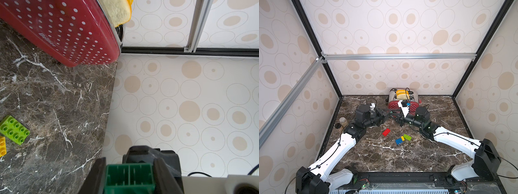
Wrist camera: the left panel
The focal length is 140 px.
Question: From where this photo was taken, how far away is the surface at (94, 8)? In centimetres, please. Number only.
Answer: 21.4

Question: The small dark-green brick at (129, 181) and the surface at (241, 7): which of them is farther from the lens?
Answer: surface at (241, 7)

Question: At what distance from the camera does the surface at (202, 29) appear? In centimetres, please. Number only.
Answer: 58.5

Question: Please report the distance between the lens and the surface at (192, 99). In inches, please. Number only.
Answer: 28.8

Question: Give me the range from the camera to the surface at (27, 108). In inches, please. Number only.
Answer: 12.9

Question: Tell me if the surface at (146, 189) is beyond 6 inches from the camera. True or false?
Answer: false

